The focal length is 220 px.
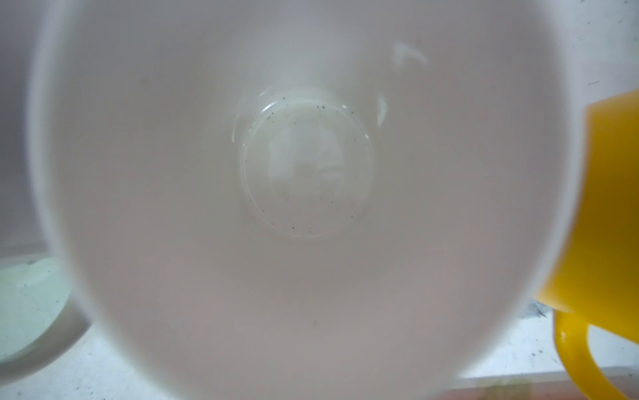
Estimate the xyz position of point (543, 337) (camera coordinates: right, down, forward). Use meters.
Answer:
(0.141, 0.082, 0.136)

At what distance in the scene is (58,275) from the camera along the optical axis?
12.3 cm

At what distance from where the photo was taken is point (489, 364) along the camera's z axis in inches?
5.27

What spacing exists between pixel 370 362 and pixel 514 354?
148mm

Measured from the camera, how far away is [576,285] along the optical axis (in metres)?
0.073

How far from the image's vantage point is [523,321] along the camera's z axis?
0.136 metres

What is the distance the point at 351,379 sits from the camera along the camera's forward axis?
0.159 ft

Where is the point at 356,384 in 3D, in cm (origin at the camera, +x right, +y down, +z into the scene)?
(1.0, 3.8, 4.7)

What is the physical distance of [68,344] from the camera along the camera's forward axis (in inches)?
3.01

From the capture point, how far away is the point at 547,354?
13.6 cm

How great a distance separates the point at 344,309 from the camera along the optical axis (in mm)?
66

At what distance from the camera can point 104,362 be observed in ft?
0.406

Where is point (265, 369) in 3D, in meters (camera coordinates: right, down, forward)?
(-0.010, 0.036, 0.049)

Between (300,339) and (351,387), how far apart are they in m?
0.015
